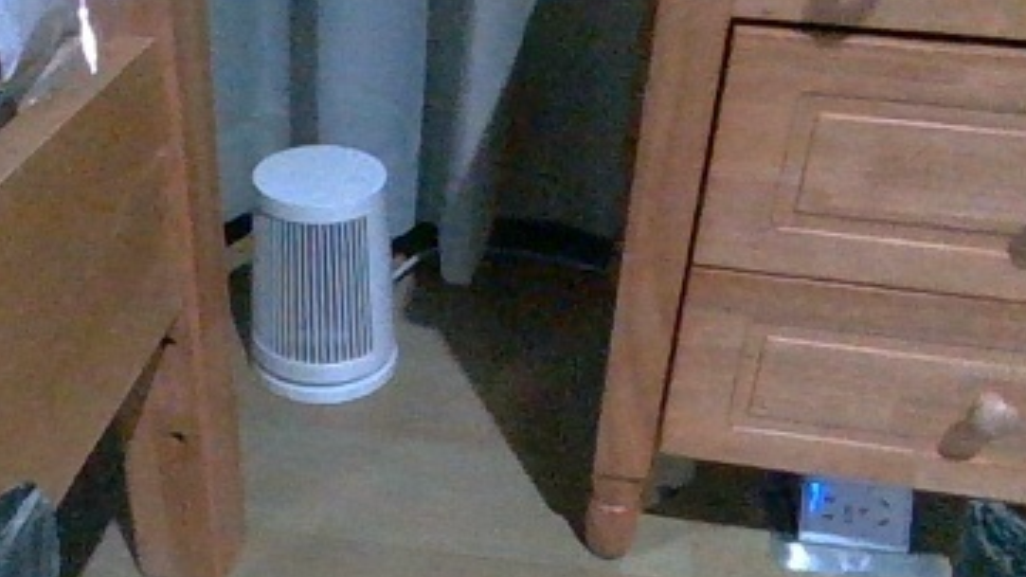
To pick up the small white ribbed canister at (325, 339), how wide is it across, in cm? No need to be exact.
The small white ribbed canister at (325, 339) has a width of 11 cm.
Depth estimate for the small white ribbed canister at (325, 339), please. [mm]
From the lens, the small white ribbed canister at (325, 339) is about 952 mm away.
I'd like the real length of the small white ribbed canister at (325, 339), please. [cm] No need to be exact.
In the real world, the longest dimension of the small white ribbed canister at (325, 339) is about 22 cm.
